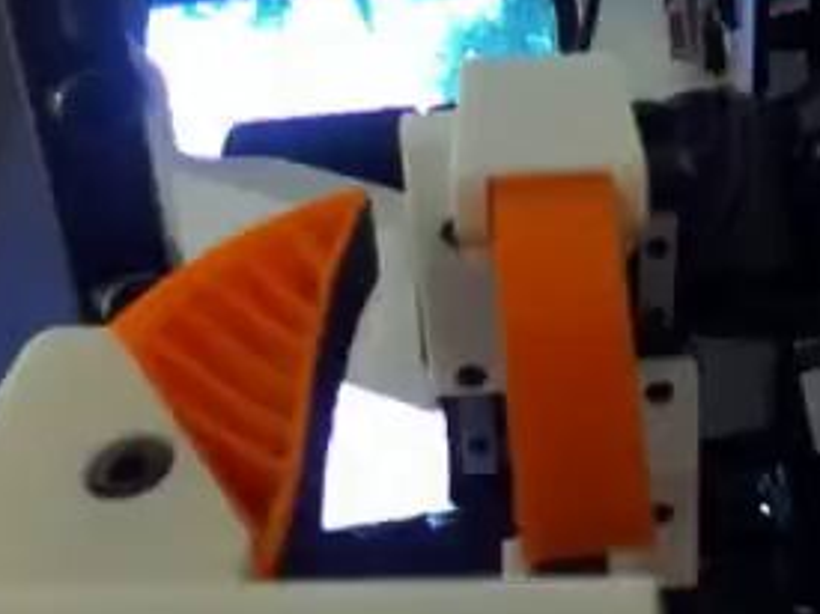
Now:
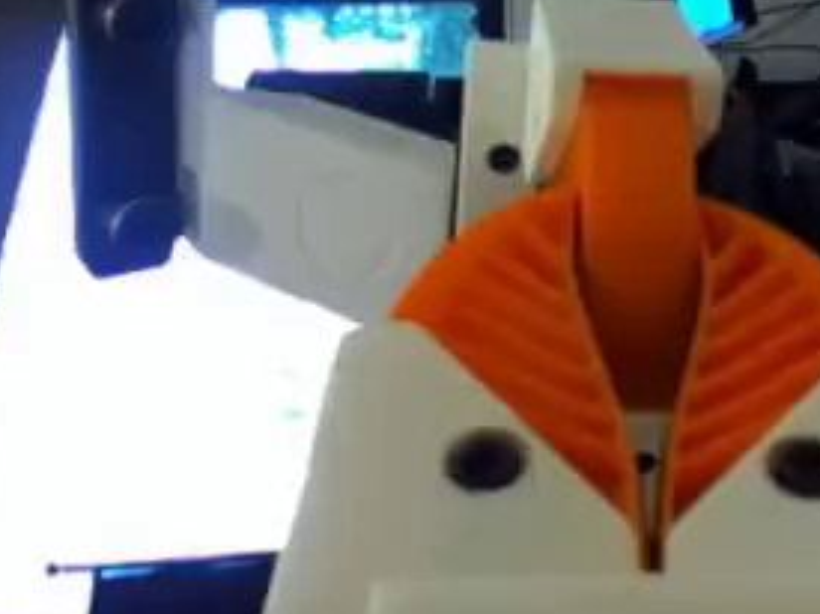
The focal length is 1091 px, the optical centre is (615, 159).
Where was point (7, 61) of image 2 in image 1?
hidden
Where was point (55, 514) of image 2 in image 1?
hidden
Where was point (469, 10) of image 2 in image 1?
out of view
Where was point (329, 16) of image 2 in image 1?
out of view
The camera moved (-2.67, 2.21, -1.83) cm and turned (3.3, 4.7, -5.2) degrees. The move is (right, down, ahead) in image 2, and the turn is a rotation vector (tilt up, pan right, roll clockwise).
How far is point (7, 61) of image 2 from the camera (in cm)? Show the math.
Same point in image 1: hidden, so can't triangulate
Estimated depth ~ 272.3 cm
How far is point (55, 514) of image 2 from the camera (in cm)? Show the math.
Same point in image 1: hidden, so can't triangulate
Estimated depth ~ 228.6 cm
